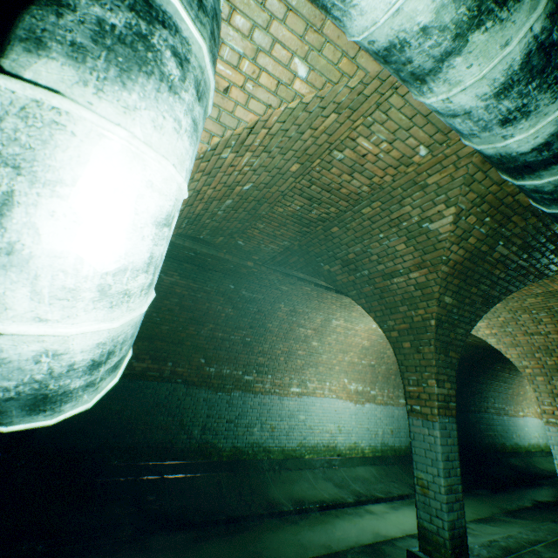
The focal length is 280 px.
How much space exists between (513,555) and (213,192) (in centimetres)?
686

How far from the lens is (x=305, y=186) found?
3459 mm

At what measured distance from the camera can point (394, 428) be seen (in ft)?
33.4

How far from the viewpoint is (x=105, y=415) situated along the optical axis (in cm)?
595

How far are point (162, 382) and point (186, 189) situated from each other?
6.79 m

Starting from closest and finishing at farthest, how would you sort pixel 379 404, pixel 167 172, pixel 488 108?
pixel 167 172
pixel 488 108
pixel 379 404

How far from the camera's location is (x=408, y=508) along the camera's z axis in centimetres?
705

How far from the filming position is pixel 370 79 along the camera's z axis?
2168 millimetres

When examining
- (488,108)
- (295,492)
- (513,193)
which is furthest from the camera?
(295,492)

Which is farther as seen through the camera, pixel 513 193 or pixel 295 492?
pixel 295 492

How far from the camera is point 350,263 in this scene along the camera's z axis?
4645 millimetres

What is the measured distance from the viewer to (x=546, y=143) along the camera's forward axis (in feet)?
4.97

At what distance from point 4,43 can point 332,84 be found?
2.08 meters

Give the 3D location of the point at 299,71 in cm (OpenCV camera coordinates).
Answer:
(15, -153, 205)

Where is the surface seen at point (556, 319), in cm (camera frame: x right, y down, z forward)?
(605, 88, 608)

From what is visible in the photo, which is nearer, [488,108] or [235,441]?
[488,108]

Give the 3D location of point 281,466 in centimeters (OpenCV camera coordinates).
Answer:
(6, 505, 753)

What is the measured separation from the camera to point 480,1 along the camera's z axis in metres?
1.03

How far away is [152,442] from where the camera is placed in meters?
6.25

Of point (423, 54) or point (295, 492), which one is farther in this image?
point (295, 492)

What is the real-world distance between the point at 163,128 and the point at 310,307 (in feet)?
23.9

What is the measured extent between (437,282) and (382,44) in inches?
130

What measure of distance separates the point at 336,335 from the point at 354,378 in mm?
1970
